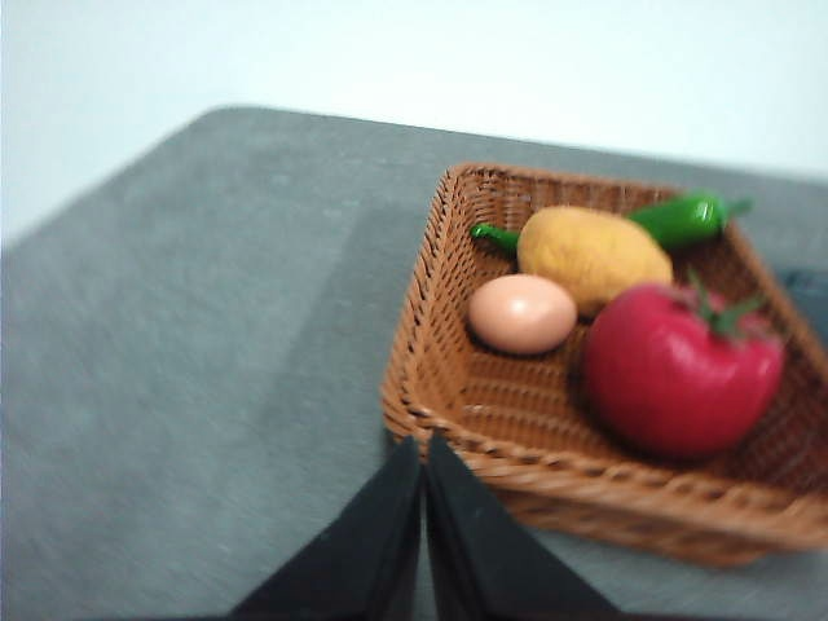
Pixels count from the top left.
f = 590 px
After rotating this photo by 180 degrees, is the tomato located at (x=679, y=369) to the right or left of the egg located at (x=523, y=315)?
Answer: left
Hooking the green pepper located at (x=686, y=217) and towing it rightward across the picture would take it which way, away from the centre or toward the centre?
Answer: away from the centre
Swinging the camera left or right would put the green pepper located at (x=686, y=217) farther from the centre of view. Which is it?
Answer: left
Cutting the photo along a vertical line between the tomato located at (x=679, y=369) and the egg located at (x=523, y=315), which half, right or left, would the tomato located at (x=679, y=369) end up in?
Answer: right
